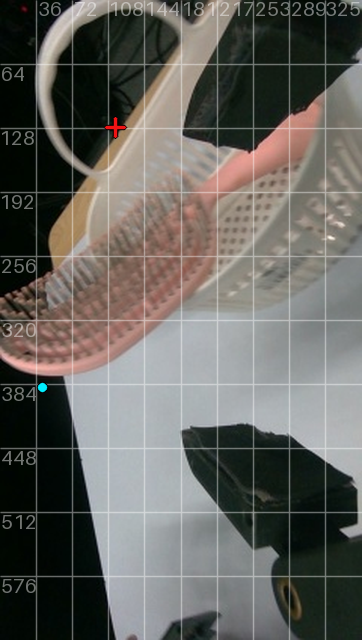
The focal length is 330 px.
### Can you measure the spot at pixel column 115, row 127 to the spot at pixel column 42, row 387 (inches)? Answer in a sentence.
That's roughly 44.6 inches.

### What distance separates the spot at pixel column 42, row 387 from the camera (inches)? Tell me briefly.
Approximately 50.1 inches.

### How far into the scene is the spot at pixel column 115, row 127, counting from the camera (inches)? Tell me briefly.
55.7 inches, roughly.

